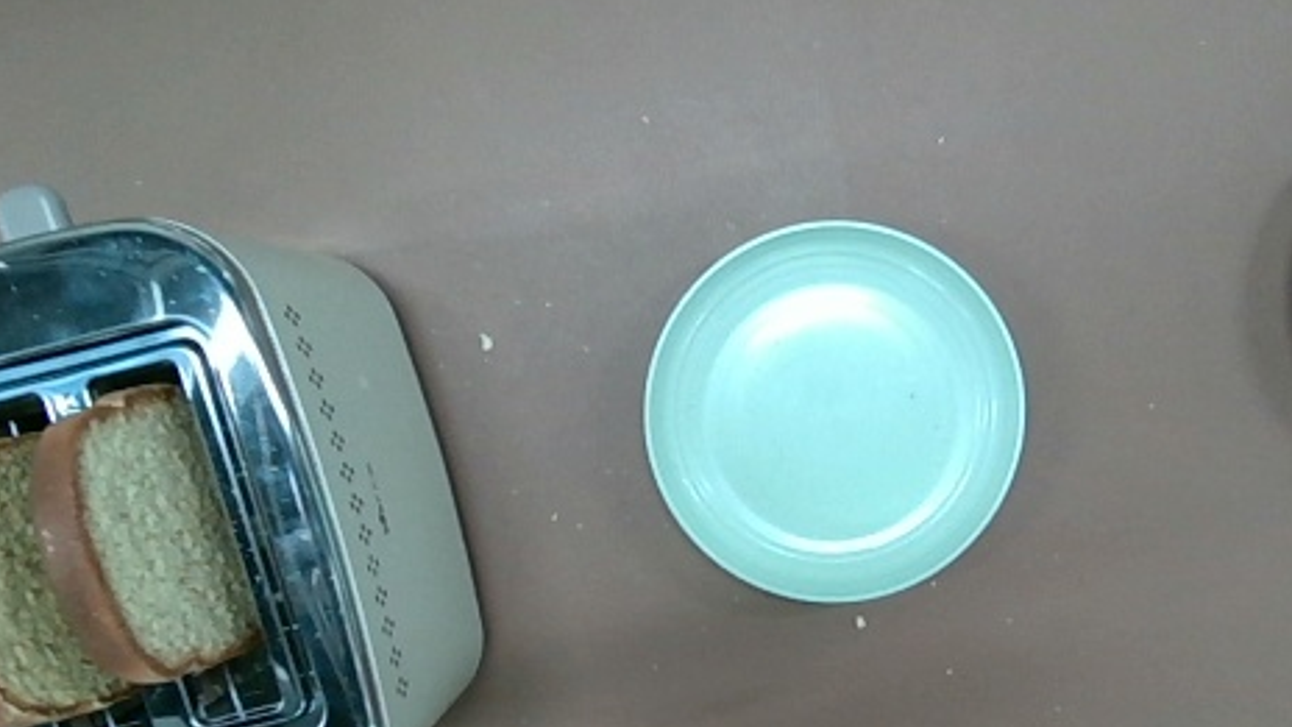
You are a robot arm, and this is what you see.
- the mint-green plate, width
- 19.8 centimetres
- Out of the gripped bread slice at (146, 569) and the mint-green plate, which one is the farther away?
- The mint-green plate
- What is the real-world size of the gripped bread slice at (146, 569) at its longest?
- 10.0 centimetres
